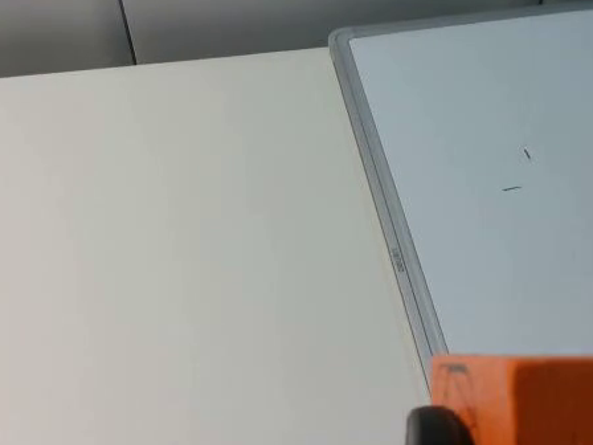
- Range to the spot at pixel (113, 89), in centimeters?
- The camera is 72.9 cm from the spot at pixel (113, 89).
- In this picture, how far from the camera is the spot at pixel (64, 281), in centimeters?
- Its depth is about 56.7 cm.
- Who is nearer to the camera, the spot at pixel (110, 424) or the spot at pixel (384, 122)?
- The spot at pixel (110, 424) is the nearer one.
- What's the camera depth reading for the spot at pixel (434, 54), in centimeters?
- Close to 72.6 cm.
